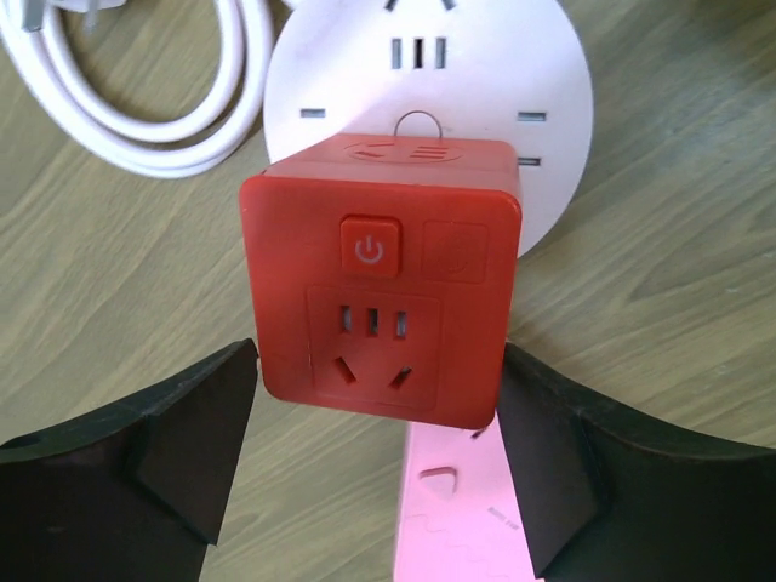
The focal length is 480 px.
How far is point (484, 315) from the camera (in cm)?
10.3
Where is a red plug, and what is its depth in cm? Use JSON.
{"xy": [381, 239], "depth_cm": 9.8}
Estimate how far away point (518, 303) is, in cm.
19.2
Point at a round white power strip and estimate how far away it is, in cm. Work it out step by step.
Position in the image: (497, 69)
Edges: (282, 31), (589, 146)
Span in pixels = √((589 − 282)² + (146 − 31)²) = 328 px
Physical span ≈ 10.3 cm
Depth = focal length × physical span / span in pixels = 480 × 10.3 / 328 = 15.1 cm
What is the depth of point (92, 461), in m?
0.070
